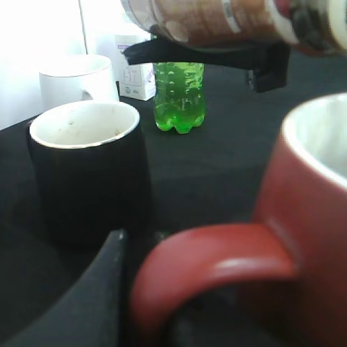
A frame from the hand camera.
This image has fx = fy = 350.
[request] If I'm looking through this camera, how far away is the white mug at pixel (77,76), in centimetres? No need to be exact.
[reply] About 36 cm.
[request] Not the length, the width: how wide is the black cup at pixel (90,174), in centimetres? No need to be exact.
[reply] Something like 8 cm.
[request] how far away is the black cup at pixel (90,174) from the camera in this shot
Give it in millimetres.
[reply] Approximately 230 mm.
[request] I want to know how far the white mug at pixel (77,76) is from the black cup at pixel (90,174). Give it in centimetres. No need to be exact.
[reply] About 16 cm apart.
